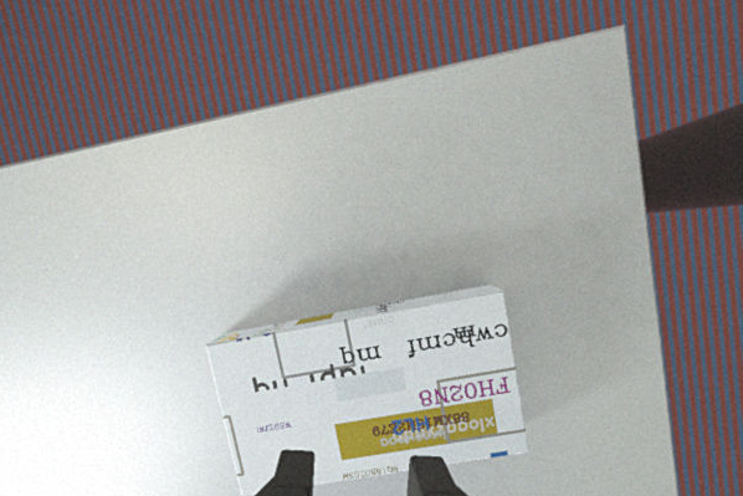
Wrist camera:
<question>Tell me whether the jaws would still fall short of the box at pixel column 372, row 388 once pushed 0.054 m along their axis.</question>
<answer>Yep</answer>
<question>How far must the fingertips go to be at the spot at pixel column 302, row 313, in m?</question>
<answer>0.132</answer>
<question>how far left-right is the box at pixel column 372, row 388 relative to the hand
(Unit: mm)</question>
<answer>10 to the right</answer>
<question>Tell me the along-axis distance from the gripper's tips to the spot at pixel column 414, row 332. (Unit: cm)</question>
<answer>9.3</answer>
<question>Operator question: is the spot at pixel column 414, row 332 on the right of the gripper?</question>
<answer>Yep</answer>
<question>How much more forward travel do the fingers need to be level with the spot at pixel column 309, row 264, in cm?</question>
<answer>12.6</answer>
